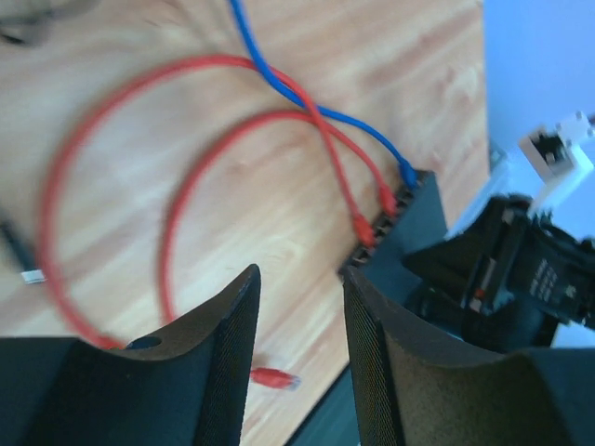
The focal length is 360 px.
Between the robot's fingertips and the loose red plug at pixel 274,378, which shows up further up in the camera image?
the robot's fingertips
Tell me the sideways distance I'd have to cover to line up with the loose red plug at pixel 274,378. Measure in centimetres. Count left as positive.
+2.3
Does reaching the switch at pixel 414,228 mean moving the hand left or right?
right
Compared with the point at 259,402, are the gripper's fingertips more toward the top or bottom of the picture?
top
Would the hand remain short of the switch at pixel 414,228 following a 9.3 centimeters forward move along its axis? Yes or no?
yes
